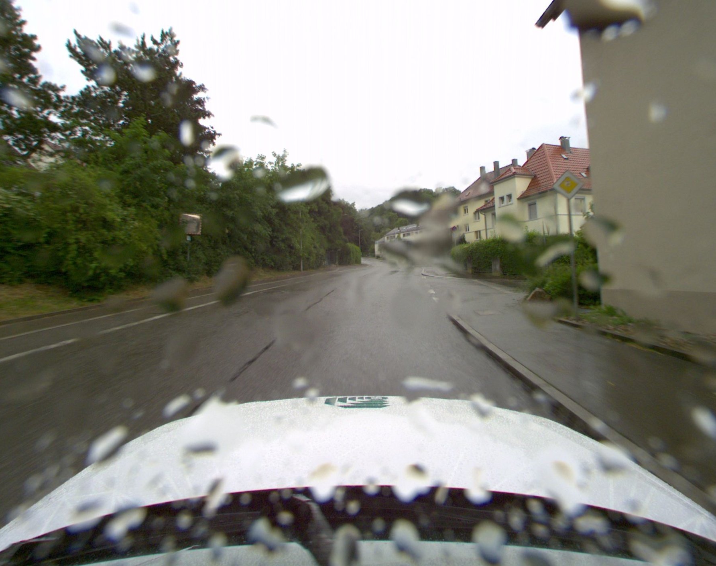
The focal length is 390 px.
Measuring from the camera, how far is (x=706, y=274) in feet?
18.3

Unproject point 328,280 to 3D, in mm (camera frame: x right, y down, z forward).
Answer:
(-1693, -173, 21373)

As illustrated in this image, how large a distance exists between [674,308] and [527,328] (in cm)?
214

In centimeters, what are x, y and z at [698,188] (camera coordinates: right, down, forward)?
(487, -136, 557)

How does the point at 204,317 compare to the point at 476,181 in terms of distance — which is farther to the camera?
the point at 476,181

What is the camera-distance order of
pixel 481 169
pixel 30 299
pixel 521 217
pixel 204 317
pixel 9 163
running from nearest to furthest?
1. pixel 204 317
2. pixel 30 299
3. pixel 9 163
4. pixel 521 217
5. pixel 481 169

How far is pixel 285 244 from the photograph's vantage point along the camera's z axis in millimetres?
27769

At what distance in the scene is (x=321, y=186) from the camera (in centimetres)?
4273

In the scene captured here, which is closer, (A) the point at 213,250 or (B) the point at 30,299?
(B) the point at 30,299

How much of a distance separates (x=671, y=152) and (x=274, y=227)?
967 inches

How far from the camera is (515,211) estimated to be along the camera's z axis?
32576 mm

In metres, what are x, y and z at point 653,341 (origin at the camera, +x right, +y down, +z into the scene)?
(4.04, 0.76, 5.50)

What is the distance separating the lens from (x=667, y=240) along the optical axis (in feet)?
20.3

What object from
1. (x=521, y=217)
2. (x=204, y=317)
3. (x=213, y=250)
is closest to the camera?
(x=204, y=317)

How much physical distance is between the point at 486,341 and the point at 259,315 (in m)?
5.58

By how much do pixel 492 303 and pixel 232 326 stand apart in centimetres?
675

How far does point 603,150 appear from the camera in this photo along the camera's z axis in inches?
291

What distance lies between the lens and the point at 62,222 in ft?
36.4

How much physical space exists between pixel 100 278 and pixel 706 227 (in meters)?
14.1

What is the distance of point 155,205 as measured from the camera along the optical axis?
1443cm

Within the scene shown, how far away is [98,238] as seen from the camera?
11832 millimetres

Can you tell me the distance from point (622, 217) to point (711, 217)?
1.72 meters

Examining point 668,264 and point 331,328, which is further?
point 331,328
